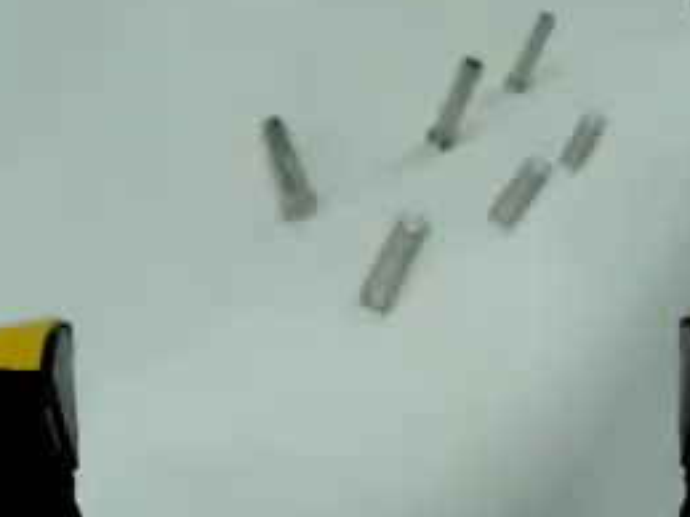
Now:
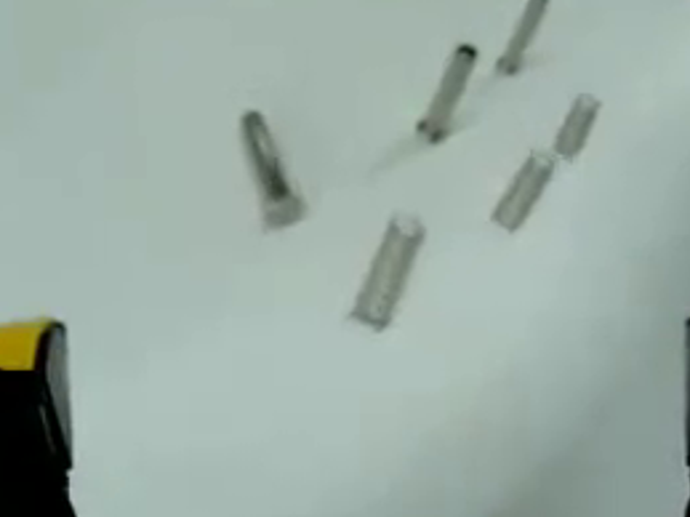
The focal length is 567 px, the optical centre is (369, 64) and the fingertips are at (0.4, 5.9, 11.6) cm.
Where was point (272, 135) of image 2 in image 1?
[289, 138]
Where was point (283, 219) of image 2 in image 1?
[297, 212]
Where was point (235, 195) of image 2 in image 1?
[252, 192]
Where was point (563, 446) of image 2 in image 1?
[560, 441]
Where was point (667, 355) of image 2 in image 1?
[661, 355]
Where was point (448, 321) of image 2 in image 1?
[449, 311]
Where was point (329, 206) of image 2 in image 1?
[340, 205]
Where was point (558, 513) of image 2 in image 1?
[553, 496]
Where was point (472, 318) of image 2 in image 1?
[473, 310]
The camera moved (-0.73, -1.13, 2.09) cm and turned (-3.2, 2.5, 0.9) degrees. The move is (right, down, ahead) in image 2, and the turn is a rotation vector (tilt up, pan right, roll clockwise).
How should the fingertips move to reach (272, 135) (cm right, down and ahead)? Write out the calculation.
Same point in image 1: (289, 138)
Lens distortion: small
Without the rotation = (289, 138) rotated by (3.2, -2.5, -0.9) degrees = (265, 108)
Disparity in y = 108 − 135 = -27 px
Pixels from centre = 108 − 64 = 44 px
Depth = (focal length × move down − pixels from centre × move ahead) / disparity = (567 × (-1.13) − 44 × 2.09) / (-27) = (-640.71 − 91.96) / (-27) = -732.67 / (-27) = 27.1 cm
Right of the camera = (x − centre x) × depth / focal length = (272 − 369) × 27.1 / 567 = -4.6 cm
Down from the camera = (y − centre y) × depth / focal length = (135 − 64) × 27.1 / 567 = 3.4 cm
From the fingertips = (right, down, depth) − fingertips = (-4.6, 3.4, 27.1) − (0.4, 5.9, 11.6) = (-5.0, -2.5, 15.5) cm
Is that point where the fingertips would close? no
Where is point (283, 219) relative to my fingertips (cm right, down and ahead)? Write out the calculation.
Same point in image 1: (297, 212)
Lens distortion: small
Without the rotation = (297, 212) rotated by (3.2, -2.5, -0.9) degrees = (275, 181)
Disparity in y = 181 − 219 = -38 px
Pixels from centre = 181 − 64 = 117 px
Depth = (focal length × move down − pixels from centre × move ahead) / disparity = (567 × (-1.13) − 117 × 2.09) / (-38) = (-640.71 − 244.53) / (-38) = -885.24 / (-38) = 23.3 cm
Right of the camera ≈ -3.6 cm
Down from the camera ≈ 6.6 cm
From the fingertips = (right, down, depth) − fingertips = (-3.6, 6.6, 23.3) − (0.4, 5.9, 11.6) = (-4.0, 0.7, 11.7) cm
Is that point where the fingertips would close? no
